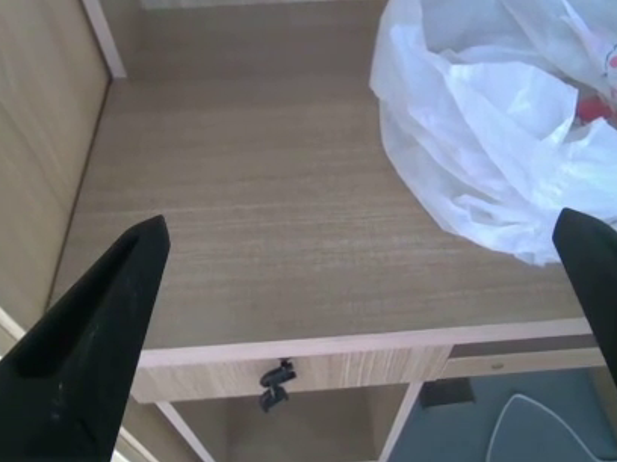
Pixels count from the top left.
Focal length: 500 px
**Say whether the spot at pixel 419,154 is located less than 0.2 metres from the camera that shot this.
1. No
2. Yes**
1.

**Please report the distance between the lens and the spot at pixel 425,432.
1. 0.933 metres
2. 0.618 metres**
1.

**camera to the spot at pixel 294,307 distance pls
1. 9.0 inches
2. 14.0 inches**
2.

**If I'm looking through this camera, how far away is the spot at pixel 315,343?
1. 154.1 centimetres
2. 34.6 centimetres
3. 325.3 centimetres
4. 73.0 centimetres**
2.

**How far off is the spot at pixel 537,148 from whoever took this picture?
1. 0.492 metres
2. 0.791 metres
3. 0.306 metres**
3.

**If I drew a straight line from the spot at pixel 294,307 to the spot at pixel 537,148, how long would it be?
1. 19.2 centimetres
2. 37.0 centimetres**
1.

